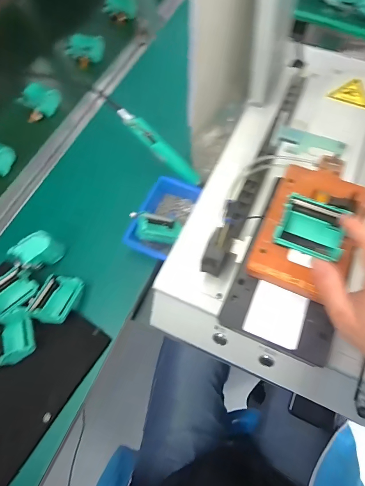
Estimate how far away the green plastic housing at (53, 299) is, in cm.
47.3
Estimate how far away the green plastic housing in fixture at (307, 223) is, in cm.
32.6
